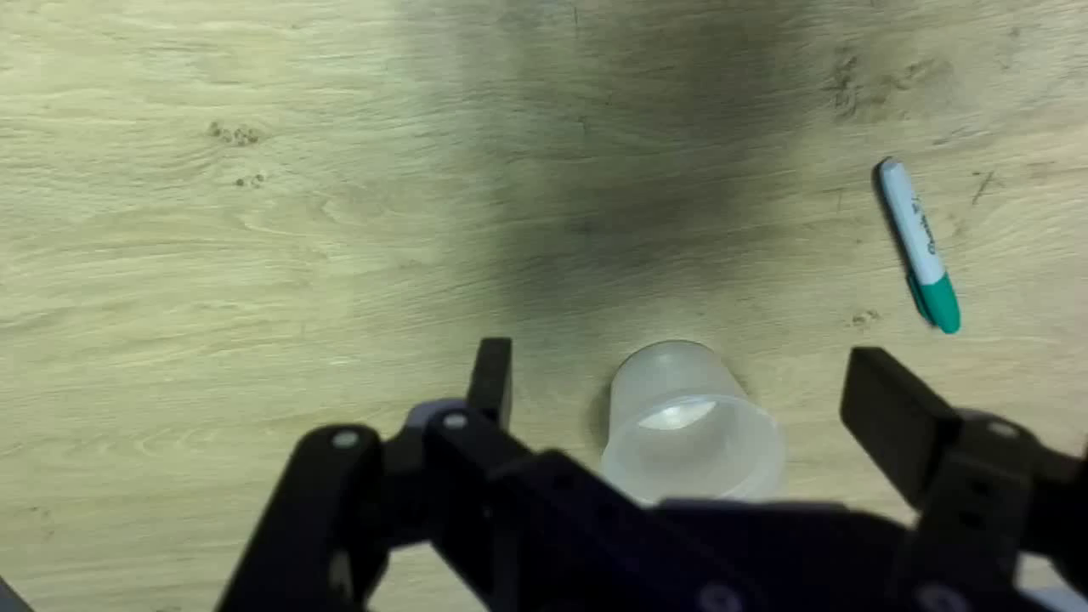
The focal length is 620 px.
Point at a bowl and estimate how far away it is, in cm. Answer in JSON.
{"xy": [692, 433], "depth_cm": 46.3}
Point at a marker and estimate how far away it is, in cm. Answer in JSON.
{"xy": [920, 241], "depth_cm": 36.8}
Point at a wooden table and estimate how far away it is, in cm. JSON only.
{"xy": [254, 288], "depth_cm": 38.2}
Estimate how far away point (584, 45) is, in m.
0.317
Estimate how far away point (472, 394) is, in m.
0.129
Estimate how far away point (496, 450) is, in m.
0.106
